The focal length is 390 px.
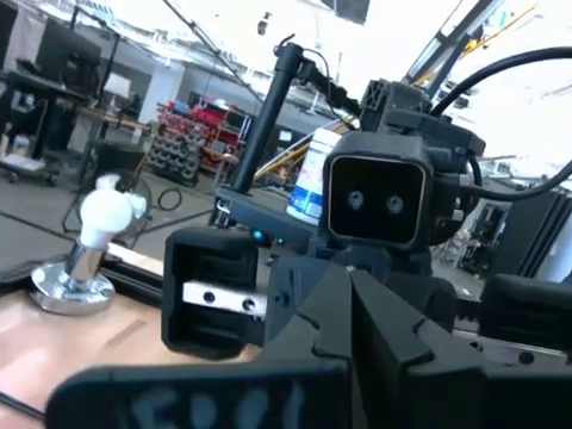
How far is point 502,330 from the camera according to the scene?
15.5 centimetres

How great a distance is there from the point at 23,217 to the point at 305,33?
3473 millimetres

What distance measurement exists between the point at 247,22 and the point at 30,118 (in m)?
2.590

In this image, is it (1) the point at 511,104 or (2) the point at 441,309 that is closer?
(2) the point at 441,309

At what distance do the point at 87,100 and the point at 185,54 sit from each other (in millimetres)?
1418

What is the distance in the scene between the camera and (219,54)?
4884 millimetres

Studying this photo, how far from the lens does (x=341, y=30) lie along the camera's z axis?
4379mm

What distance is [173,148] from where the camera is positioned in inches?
196.64

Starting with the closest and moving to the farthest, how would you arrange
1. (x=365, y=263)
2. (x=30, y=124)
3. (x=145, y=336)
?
(x=365, y=263) → (x=145, y=336) → (x=30, y=124)

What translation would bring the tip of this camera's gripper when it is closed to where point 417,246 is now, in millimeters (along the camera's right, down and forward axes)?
(42, -5, 66)

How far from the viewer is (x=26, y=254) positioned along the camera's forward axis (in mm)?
2426

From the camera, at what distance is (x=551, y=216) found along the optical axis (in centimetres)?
345.1

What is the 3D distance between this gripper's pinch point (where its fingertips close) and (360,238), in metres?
0.074

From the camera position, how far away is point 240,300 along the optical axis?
0.182 metres

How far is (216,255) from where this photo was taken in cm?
18.4

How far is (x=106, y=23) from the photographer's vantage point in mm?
4766

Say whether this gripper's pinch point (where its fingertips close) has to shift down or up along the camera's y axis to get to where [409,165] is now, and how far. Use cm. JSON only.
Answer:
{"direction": "up", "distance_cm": 4.1}

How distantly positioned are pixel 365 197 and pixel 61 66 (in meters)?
4.333

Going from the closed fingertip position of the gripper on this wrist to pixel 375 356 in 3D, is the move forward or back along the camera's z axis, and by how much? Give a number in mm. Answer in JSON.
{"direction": "back", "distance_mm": 34}

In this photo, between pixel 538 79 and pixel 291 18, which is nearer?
pixel 538 79

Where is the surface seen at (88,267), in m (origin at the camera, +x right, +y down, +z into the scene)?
(-0.254, 0.069, 0.519)

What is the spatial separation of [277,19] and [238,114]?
4.059 feet

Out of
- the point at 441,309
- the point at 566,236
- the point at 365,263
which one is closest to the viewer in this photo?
the point at 441,309

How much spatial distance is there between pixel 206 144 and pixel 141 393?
17.069 ft

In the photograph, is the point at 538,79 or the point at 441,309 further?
the point at 538,79

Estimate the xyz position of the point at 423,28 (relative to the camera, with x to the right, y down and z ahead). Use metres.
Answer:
(1.390, -1.882, 3.784)

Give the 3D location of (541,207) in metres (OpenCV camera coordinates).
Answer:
(2.478, -0.064, 3.527)
